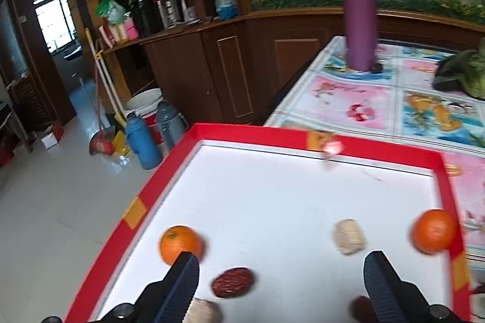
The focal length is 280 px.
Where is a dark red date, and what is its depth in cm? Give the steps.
Pixel: (233, 281)
Endpoints: (228, 269), (238, 297)
Size in the image = sqrt((238 - 228)^2 + (297 - 269)^2) = 30 px
Actual size: about 1.9 cm
Depth = focal length * actual size / size in the image = 280 * 1.9 / 30 = 17.7 cm
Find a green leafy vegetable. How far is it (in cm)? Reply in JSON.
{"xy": [473, 73], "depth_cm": 32.1}
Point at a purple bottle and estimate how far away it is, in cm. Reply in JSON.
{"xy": [358, 10], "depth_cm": 37.1}
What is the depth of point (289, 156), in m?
0.27
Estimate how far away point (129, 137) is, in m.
1.38
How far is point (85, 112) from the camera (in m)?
2.59
